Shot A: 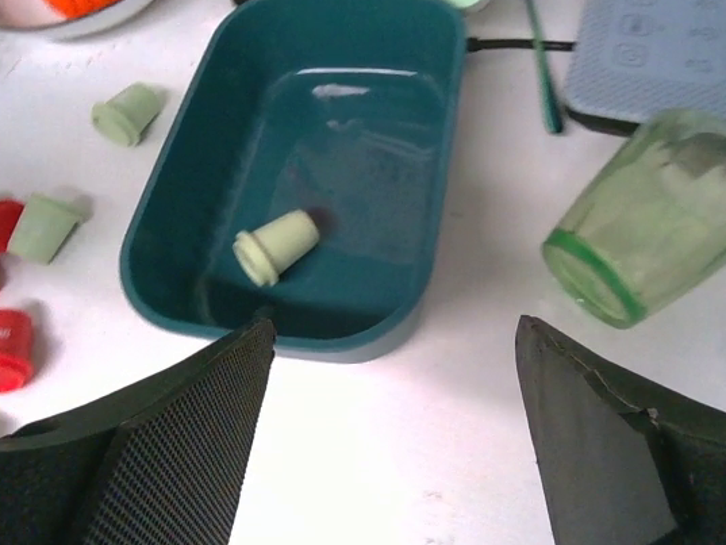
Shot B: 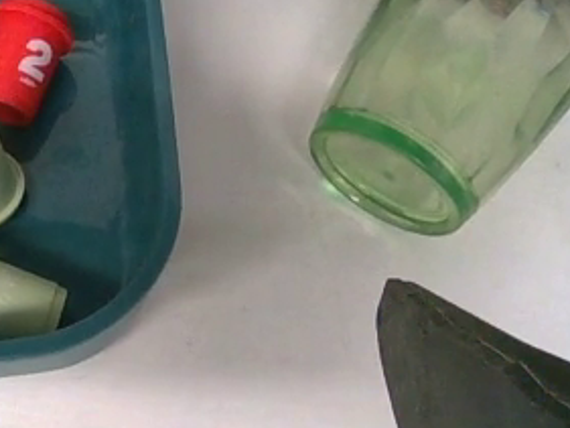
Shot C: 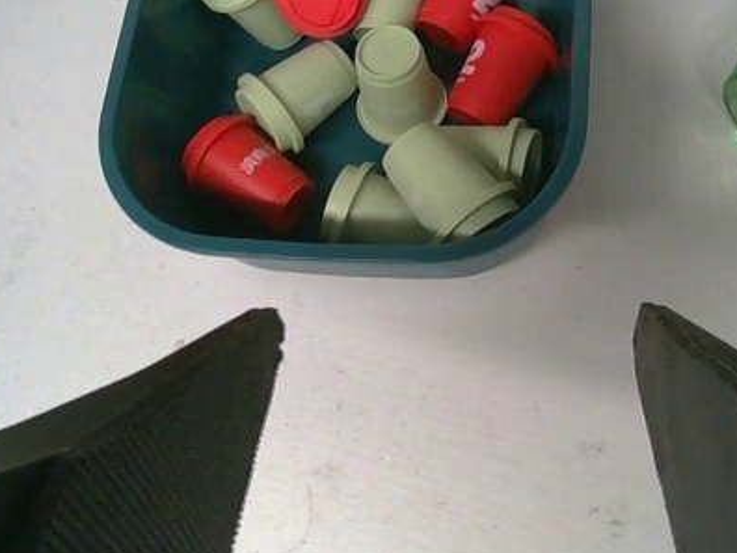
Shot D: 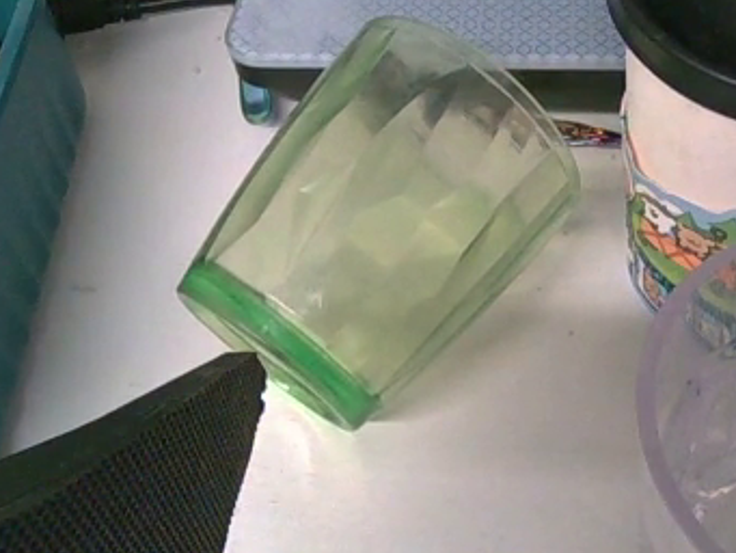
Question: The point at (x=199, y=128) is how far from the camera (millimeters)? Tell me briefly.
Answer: I'd say 335 mm.

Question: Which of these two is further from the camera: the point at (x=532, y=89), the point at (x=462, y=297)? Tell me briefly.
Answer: That's the point at (x=532, y=89).

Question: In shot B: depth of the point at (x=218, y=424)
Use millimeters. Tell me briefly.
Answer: Roughly 274 mm.

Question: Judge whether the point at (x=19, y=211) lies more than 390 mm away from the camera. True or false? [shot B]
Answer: False.

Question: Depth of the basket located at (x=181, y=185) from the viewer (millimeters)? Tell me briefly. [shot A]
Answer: 317 mm from the camera.

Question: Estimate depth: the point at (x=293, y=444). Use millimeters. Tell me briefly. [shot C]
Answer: The point at (x=293, y=444) sits about 278 mm away.

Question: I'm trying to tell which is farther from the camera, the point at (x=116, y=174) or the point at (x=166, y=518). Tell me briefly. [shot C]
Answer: Looks like the point at (x=116, y=174).

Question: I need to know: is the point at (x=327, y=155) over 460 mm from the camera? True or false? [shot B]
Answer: False.

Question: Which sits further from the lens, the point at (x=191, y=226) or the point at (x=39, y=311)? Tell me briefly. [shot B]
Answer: The point at (x=191, y=226).

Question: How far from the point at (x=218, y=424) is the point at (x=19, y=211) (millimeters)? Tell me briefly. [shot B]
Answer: Approximately 108 mm.

